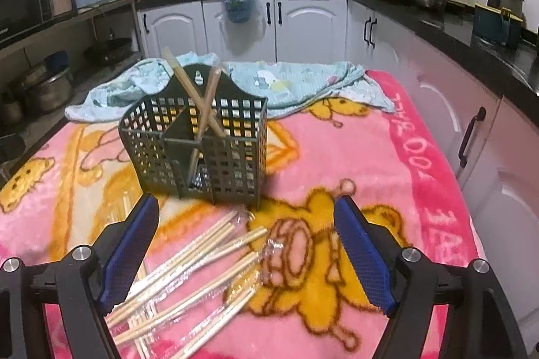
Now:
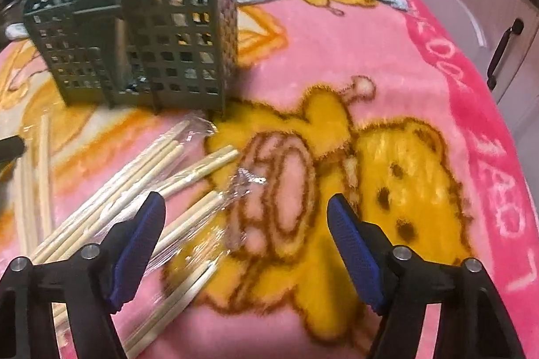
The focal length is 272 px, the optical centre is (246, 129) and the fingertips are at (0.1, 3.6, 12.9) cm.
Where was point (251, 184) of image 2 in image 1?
[275, 248]
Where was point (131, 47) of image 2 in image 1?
[202, 164]
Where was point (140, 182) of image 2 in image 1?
[208, 248]
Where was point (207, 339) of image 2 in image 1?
[248, 331]
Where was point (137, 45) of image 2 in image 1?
[208, 165]
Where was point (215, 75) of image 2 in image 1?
[254, 185]
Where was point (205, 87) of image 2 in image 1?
[247, 191]
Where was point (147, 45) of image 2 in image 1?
[213, 165]
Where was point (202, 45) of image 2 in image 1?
[248, 169]
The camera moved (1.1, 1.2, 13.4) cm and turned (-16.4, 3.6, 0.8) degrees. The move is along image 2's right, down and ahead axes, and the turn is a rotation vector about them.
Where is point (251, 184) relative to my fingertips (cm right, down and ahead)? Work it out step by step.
In image 1: (275, 248)
Lens distortion: too large to triangulate
Depth ≈ 17.3 cm
Right of the camera = (x - centre x) · depth / focal length = (251 - 246) · 17.3 / 272 = 0.3 cm
Down from the camera = (y - centre y) · depth / focal length = (184 - 129) · 17.3 / 272 = 3.5 cm
From the fingertips = (right, down, depth) - fingertips = (0.3, 3.5, 17.3) - (0.1, 3.6, 12.9) = (0.2, -0.1, 4.4) cm
If I closed now, would that point be between the fingertips? no
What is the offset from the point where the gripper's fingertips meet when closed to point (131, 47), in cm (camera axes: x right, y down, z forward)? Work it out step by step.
In image 1: (202, 164)
Lens distortion: too large to triangulate
Depth ≈ 17.3 cm
Right of the camera ≈ -8.1 cm
Down from the camera ≈ -5.7 cm
From the fingertips = (right, down, depth) - fingertips = (-8.1, -5.7, 17.3) - (0.1, 3.6, 12.9) = (-8.2, -9.3, 4.4) cm
If I closed now, would that point be between the fingertips? no
